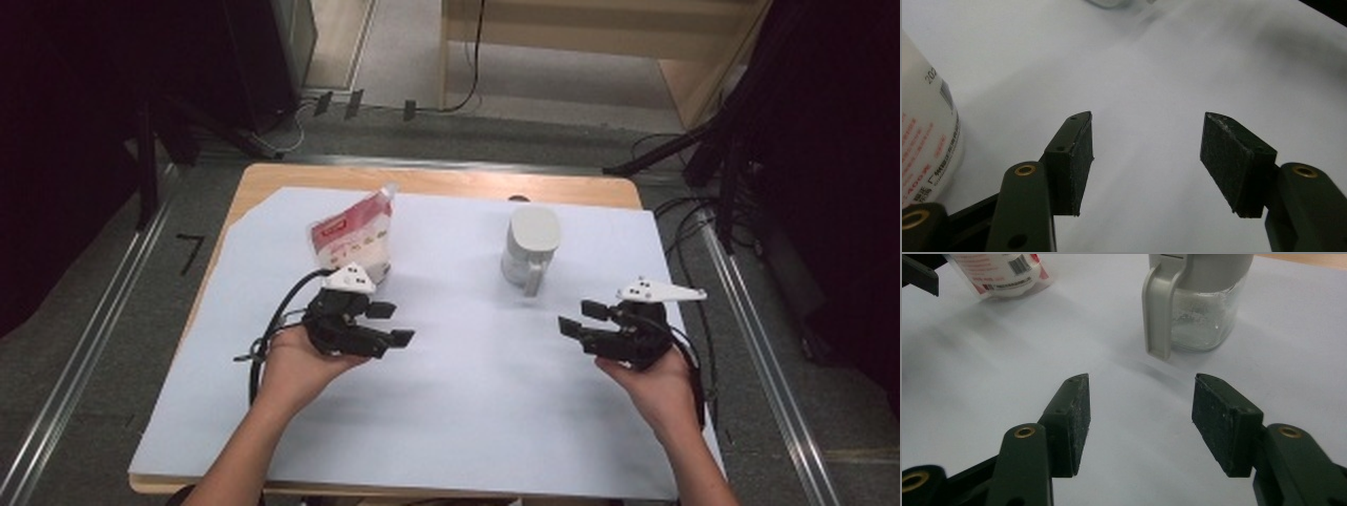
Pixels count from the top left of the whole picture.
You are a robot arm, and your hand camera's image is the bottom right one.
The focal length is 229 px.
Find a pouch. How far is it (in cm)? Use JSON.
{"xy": [999, 270], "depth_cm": 29.1}
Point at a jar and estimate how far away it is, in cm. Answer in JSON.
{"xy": [1199, 306], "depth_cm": 18.6}
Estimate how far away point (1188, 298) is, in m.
0.183
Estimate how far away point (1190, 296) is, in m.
0.187
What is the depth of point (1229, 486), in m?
0.151
